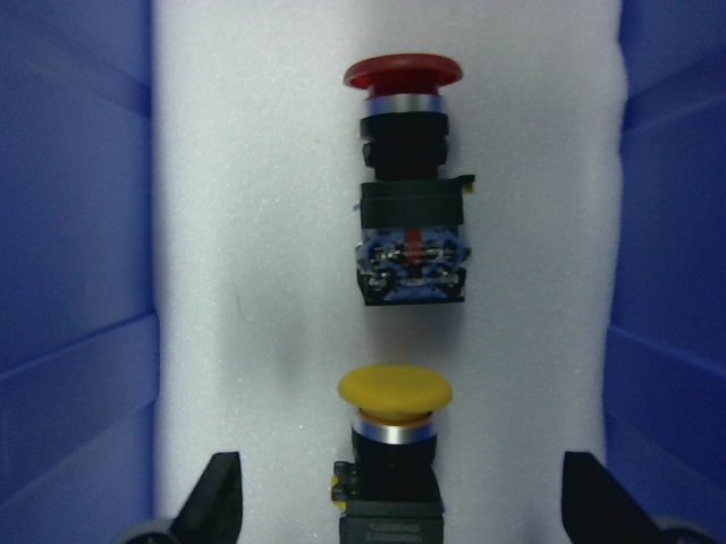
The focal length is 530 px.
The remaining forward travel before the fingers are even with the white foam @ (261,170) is 4.4 cm.
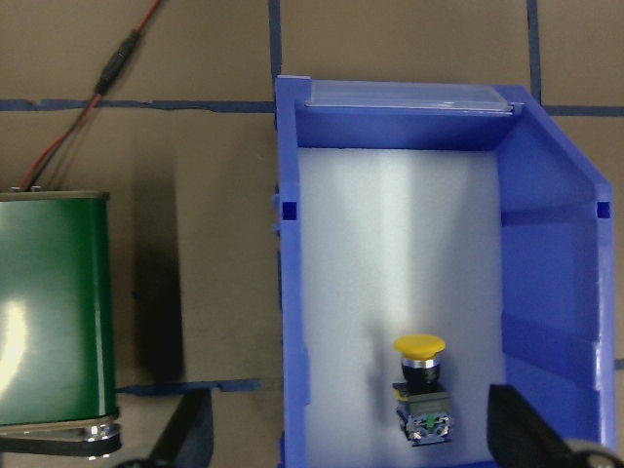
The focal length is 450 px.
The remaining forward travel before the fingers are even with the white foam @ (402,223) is 21.7 cm.
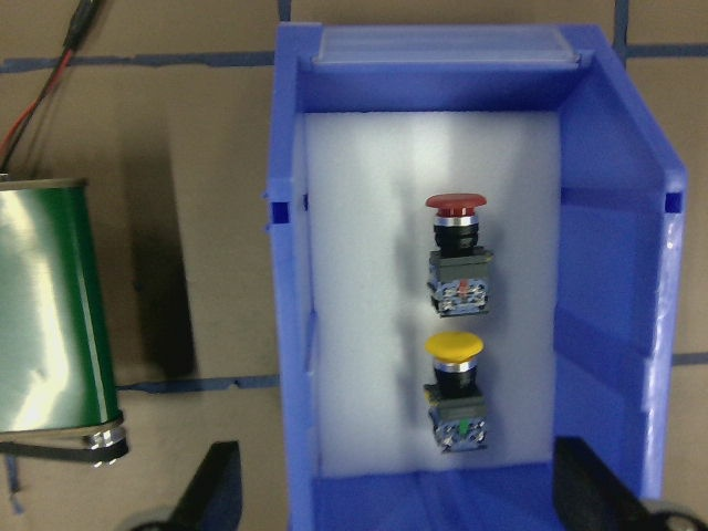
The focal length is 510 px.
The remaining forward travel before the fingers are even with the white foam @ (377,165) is 19.7 cm.
